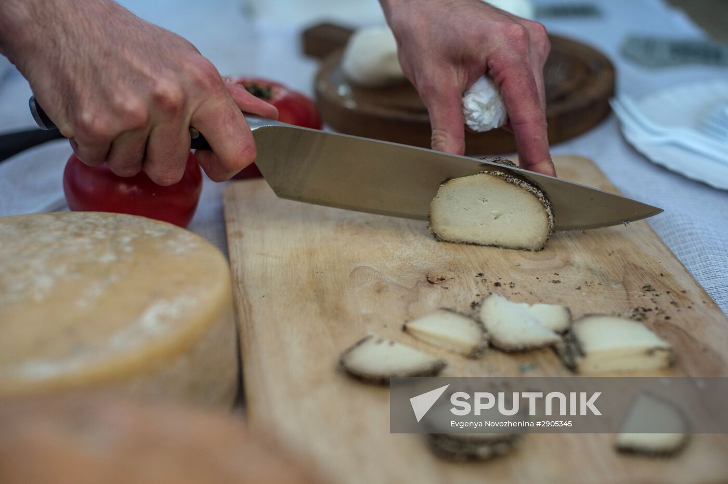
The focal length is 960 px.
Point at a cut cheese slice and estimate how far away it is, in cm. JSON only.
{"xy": [491, 212], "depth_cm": 54.1}
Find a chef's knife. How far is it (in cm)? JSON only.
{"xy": [398, 176], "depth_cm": 54.5}
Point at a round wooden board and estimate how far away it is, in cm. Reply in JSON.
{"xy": [411, 120], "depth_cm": 64.6}
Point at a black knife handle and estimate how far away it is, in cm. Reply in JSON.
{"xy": [51, 126], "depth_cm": 49.9}
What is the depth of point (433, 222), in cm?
55.2
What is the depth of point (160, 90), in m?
0.47
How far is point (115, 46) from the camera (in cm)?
47.1
